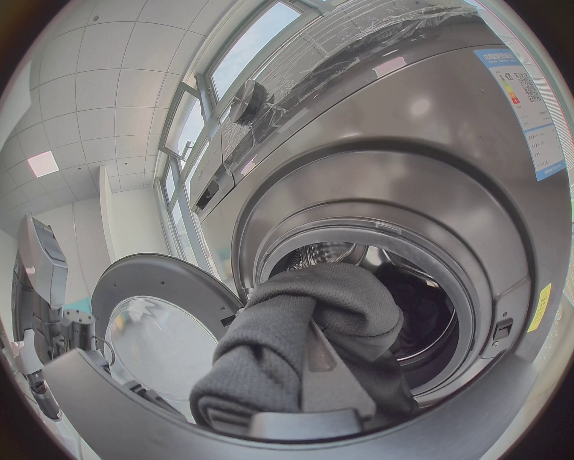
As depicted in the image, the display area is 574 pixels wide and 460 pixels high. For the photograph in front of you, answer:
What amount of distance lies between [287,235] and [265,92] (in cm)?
17.1

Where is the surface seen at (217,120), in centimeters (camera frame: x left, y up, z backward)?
(75.0, 116.5, -136.8)

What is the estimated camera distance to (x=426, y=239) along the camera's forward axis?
0.098 metres

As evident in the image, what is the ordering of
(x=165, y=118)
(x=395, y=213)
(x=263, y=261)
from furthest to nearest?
1. (x=165, y=118)
2. (x=263, y=261)
3. (x=395, y=213)

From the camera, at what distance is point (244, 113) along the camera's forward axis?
0.491 ft

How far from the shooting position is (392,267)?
364mm

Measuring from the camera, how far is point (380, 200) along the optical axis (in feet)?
0.383

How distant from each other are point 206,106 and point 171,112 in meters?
0.862

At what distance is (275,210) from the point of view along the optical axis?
193 millimetres

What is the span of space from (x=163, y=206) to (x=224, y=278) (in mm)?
3626

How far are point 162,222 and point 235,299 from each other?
369.8 centimetres

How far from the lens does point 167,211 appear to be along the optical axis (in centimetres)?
293.8

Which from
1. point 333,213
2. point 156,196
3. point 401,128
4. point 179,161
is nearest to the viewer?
point 401,128

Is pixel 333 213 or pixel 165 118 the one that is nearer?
pixel 333 213

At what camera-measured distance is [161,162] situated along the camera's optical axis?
2458 millimetres

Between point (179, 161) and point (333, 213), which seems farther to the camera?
point (179, 161)

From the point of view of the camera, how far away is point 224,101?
1221 mm

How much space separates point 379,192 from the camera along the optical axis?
115mm

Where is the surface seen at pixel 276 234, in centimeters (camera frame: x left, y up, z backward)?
(1.5, -0.6, -20.4)

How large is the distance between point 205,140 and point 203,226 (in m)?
1.769

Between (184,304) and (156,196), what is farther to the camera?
(156,196)

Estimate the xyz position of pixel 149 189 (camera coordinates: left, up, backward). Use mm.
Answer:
(3067, 899, -2668)

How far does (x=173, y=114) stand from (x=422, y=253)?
283.5 centimetres
